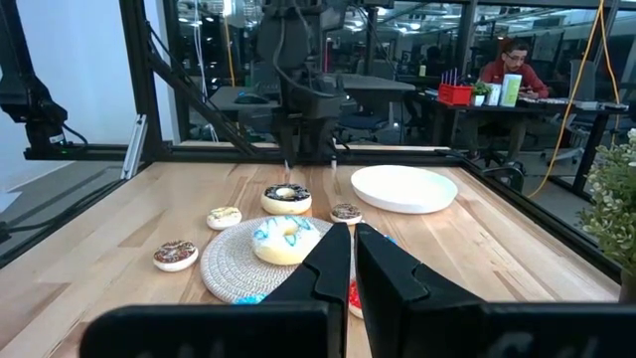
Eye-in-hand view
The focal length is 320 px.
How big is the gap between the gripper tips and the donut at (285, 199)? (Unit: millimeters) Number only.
409
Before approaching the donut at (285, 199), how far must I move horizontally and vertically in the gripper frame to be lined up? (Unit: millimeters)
72 left, 152 down
